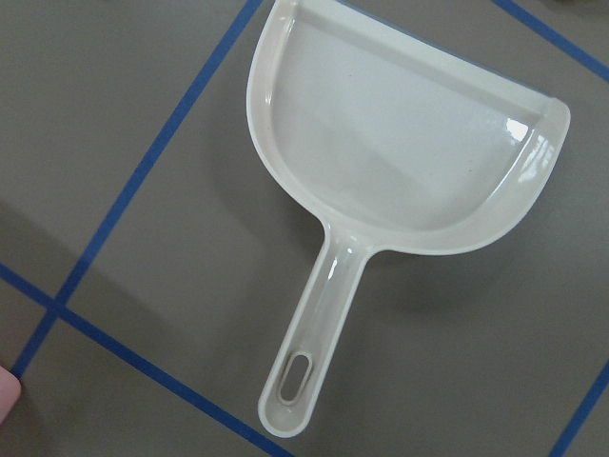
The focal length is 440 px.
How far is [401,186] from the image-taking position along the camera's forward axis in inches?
13.57

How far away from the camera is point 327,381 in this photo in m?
0.348

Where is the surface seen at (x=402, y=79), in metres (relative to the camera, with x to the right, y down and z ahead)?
(0.076, -0.118, 0.346)

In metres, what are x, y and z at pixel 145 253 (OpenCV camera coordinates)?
(-0.125, 0.018, 0.347)

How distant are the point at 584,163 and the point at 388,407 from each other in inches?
9.78

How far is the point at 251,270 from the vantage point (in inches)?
13.66

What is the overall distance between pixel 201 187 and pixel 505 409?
29.8cm

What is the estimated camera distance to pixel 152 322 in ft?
1.139

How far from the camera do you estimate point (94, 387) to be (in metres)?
0.347

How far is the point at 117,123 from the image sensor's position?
347 mm

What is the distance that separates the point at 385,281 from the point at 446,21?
8.27 inches

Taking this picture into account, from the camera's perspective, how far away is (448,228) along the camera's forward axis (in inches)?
13.52

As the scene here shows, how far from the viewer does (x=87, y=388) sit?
1.139 ft

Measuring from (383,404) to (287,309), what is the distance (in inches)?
4.18

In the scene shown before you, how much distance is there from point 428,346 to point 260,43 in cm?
26.7

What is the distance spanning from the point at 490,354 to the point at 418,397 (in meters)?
0.066

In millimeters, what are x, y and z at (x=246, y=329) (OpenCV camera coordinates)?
(-45, 77, 347)

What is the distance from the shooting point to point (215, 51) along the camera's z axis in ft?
1.136
